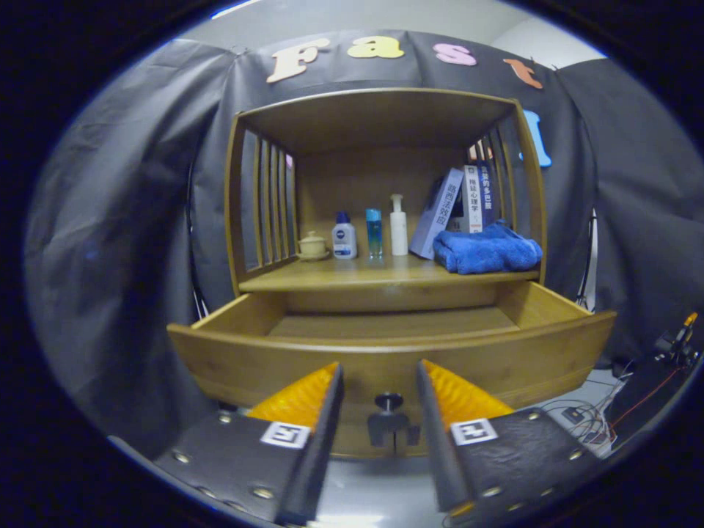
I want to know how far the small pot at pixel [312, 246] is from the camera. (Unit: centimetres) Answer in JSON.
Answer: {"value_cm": 63.4}
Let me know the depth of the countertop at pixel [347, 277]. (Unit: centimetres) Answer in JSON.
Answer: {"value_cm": 40.7}
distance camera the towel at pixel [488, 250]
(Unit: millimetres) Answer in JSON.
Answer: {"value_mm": 337}
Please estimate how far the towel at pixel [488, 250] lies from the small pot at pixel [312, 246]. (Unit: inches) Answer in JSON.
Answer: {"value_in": 17.2}
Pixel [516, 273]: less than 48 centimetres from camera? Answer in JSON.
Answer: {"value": true}
